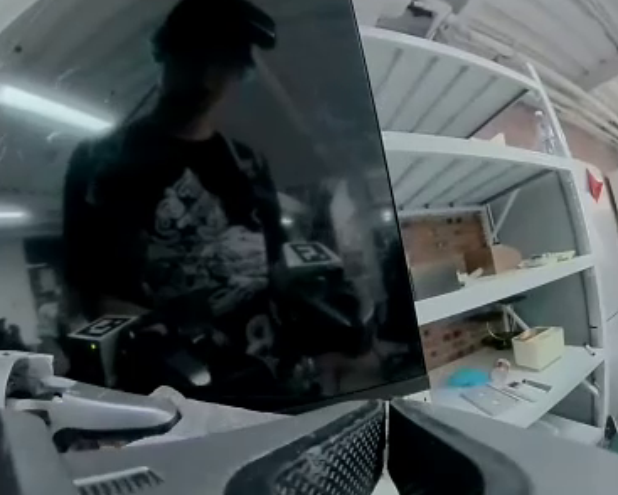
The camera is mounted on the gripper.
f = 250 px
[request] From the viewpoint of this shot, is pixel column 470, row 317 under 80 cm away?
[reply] no
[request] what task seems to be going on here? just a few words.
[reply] unclear, maybe facing a dark shiny panel
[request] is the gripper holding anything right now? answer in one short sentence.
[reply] no, the gripper doesn't seem to be holding anything.
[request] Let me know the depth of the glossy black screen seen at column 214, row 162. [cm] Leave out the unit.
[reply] 19.5
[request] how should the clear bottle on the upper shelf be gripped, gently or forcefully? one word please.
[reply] gently
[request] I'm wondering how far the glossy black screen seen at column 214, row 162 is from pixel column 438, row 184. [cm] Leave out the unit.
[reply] 105.8
